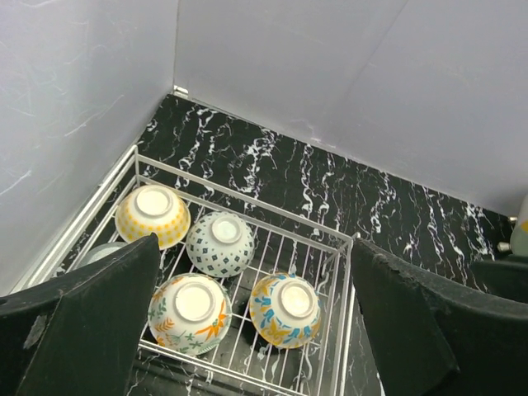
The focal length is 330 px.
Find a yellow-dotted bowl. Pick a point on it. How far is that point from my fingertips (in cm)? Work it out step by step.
Where the fingertips would meet: pixel (254, 241), depth ≈ 14.9 cm
Yellow-dotted bowl: pixel (153, 208), depth ≈ 49.9 cm
Forward = object depth − fingertip depth = 49.9 − 14.9 = 35.0 cm
Right of the fingertips ≈ -16.0 cm
Down from the fingertips ≈ -0.7 cm
Straight-line distance = √(forward² + right² + down²) = √(35.0² + (-16.0)² + (-0.7)²) = 38.5 cm
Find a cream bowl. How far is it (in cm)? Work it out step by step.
Pixel: (285, 303)
Edge pixels: (285, 273), (285, 347)
Span in pixels = 347 − 273 = 74 px
True span ≈ 10.9 cm
Depth = focal length × true span / span in pixels = 330 × 10.9 / 74 = 48.6 cm
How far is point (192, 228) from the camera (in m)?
0.528
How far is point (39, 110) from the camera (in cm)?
40.3
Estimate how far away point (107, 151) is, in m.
0.621
